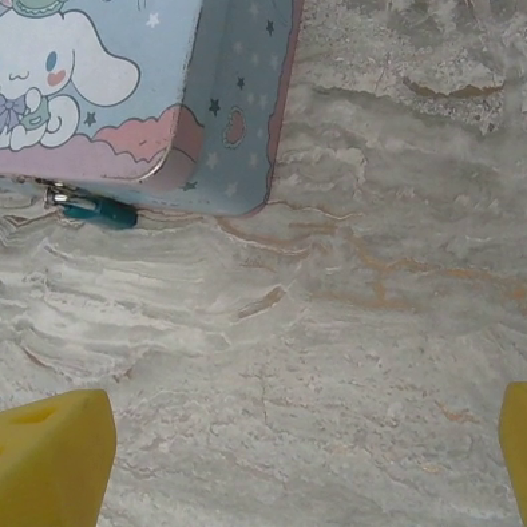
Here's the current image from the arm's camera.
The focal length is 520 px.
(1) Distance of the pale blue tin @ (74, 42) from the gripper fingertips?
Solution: Estimated at 0.17 metres.
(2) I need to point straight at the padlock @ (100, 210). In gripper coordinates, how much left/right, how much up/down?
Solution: Shift 0.10 metres left and 0.03 metres down.
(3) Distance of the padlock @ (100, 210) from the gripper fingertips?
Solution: Estimated at 0.18 metres.
